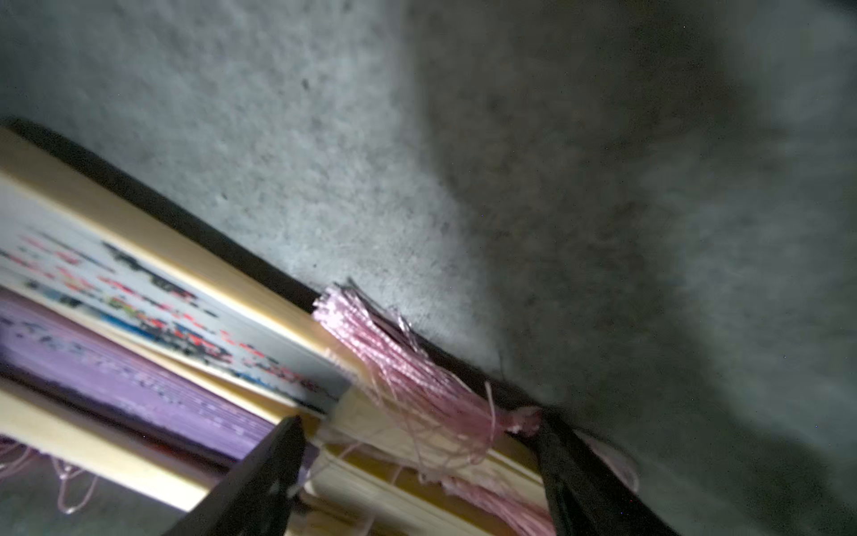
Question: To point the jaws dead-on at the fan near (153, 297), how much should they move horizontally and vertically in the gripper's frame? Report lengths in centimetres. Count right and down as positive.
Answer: [-7.3, -4.4]

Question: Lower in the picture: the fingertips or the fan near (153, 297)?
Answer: the fingertips

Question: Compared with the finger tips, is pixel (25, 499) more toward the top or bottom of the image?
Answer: bottom

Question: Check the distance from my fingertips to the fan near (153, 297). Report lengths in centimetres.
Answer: 8.6

